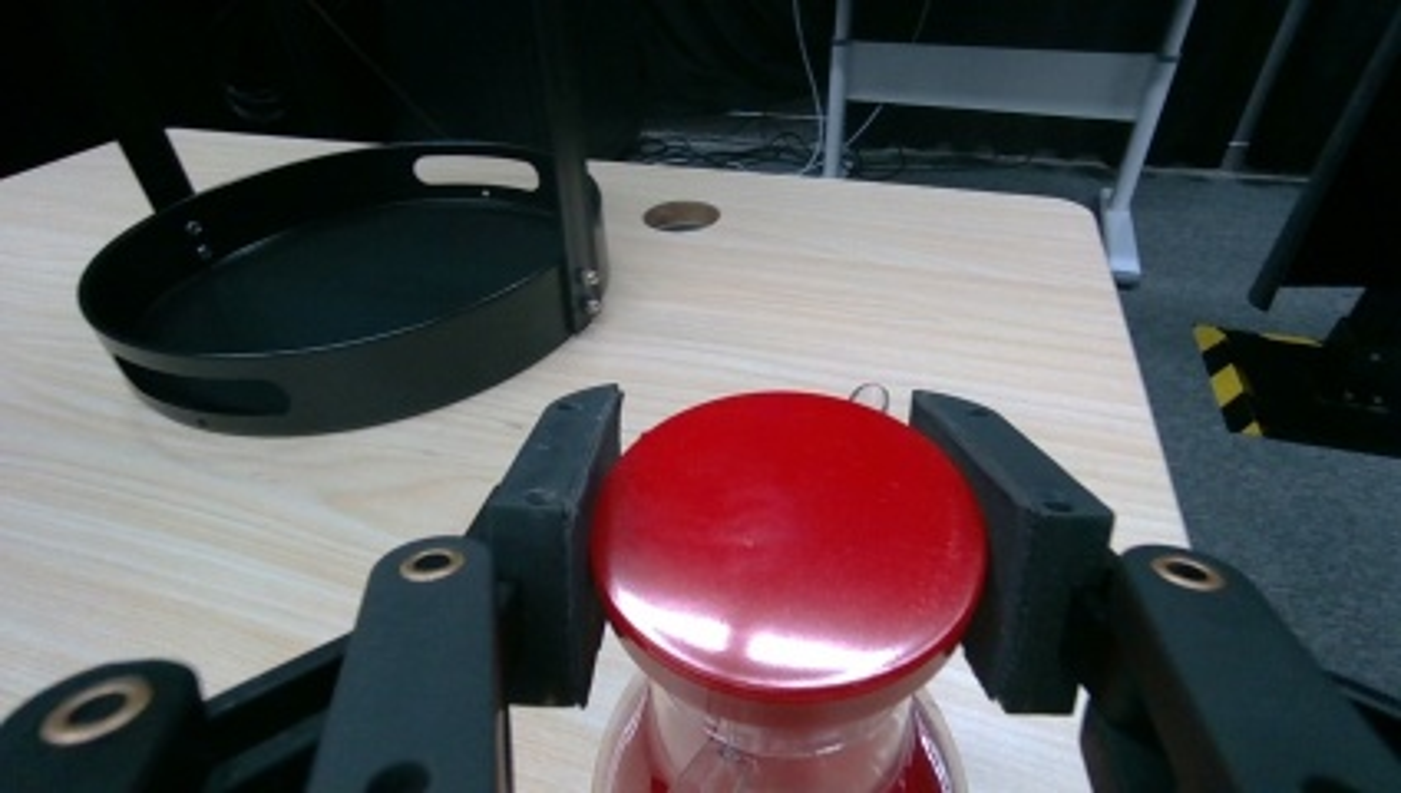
> How far should the jaws open to grab the round red lid at pixel (x=791, y=530)?
A. 0.146 meters B. 0.061 meters C. 0.039 meters D. 0.094 meters
C.
> Need depth of the round red lid at pixel (x=791, y=530) from the camera.
A. 0.137 meters B. 0.073 meters C. 0.482 meters D. 0.257 meters
B.
